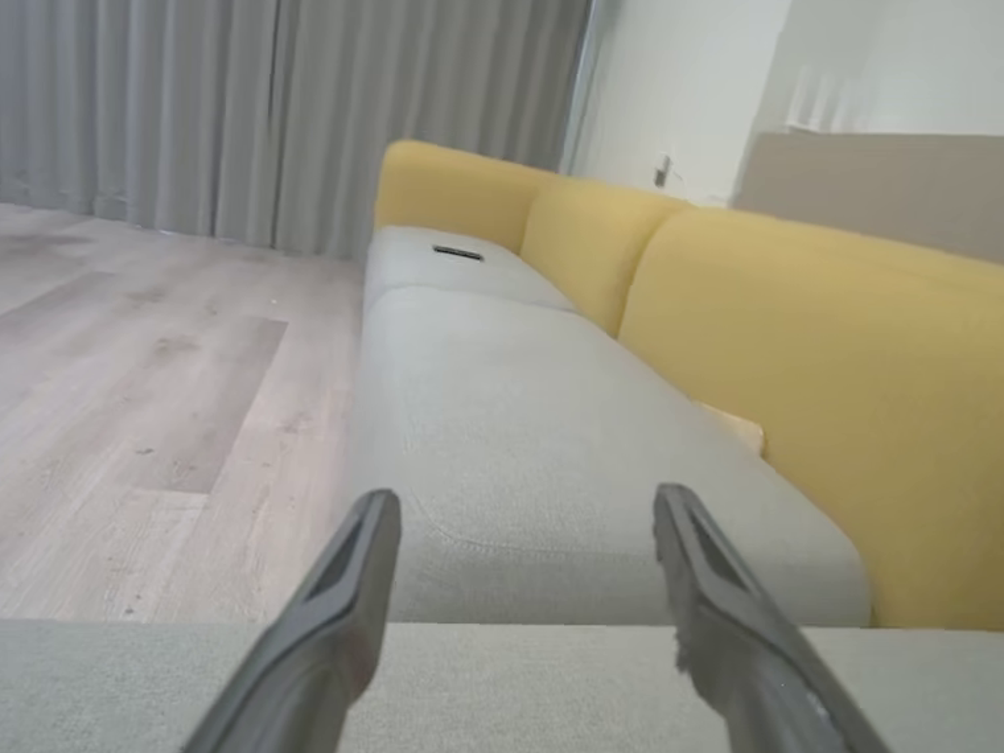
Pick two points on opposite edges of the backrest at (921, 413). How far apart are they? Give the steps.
Physical size ~ 46.3 cm
Edges: (875, 610), (959, 258)
Size in pixels = sqrt((959 - 875)**2 + (610 - 258)**2) = 362 px
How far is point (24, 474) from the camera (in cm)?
109.3
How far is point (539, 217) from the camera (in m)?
2.523
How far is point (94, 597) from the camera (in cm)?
87.7
